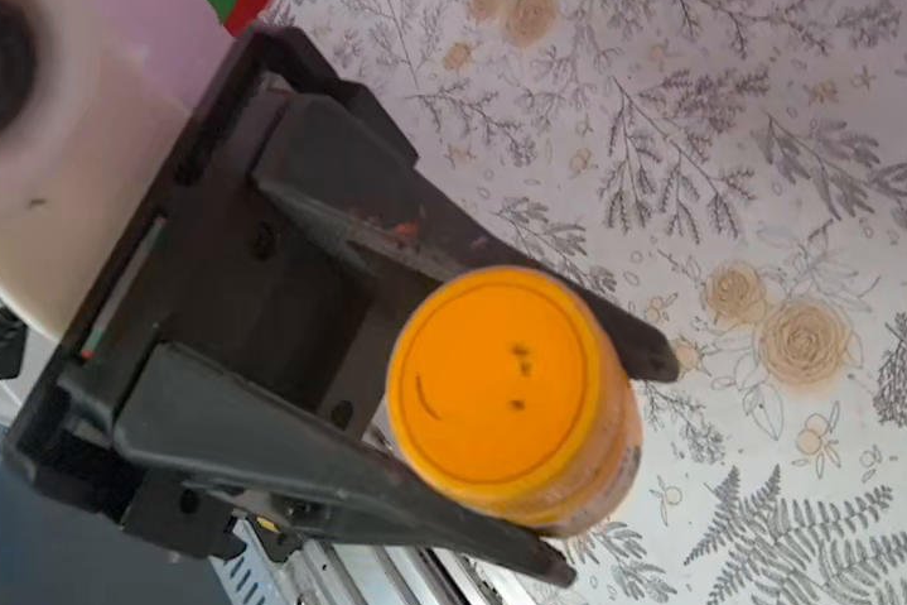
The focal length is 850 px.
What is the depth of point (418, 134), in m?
0.57
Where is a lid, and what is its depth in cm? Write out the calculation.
Location: (496, 378)
Endpoints: (496, 268), (496, 500)
Apparent size = 500 − 268 = 232 px
Actual size ≈ 3.0 cm
Depth = focal length × actual size ÷ apparent size = 850 × 3.0 ÷ 232 = 11.0 cm
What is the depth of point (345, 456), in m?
0.13
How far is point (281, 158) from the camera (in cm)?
15.1
